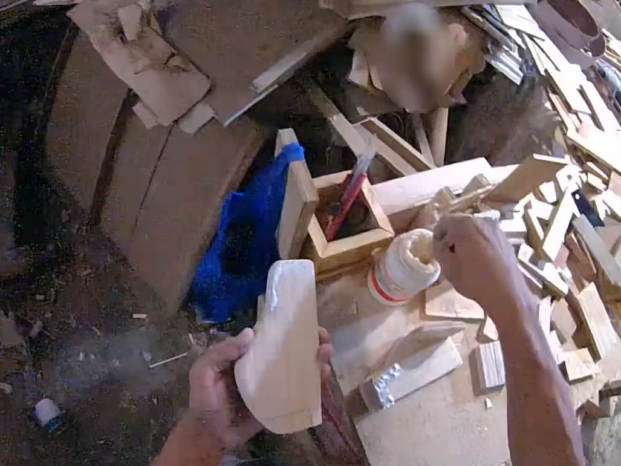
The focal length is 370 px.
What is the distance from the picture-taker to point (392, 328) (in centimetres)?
53.6

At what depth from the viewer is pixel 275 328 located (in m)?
0.321

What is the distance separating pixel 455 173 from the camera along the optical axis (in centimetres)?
58.9

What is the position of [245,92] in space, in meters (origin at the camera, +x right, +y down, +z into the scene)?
(-0.153, -0.325, 0.808)

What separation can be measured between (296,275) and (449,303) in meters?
0.332

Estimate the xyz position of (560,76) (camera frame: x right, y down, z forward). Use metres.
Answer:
(0.796, -0.541, 0.937)

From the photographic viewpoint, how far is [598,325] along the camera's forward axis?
0.561m

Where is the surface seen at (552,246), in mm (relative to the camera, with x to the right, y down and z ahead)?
(460, 15, 602)

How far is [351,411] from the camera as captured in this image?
0.483 meters

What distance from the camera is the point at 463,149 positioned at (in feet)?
4.164

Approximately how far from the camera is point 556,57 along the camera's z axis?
0.984 meters

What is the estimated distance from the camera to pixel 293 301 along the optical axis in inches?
13.18

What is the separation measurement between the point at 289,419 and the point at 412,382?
0.262 meters

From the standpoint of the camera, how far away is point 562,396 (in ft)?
0.889
